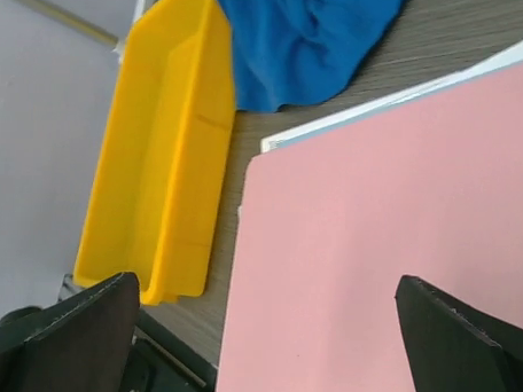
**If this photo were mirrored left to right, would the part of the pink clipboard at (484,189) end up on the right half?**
no

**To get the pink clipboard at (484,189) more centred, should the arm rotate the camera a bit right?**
yes

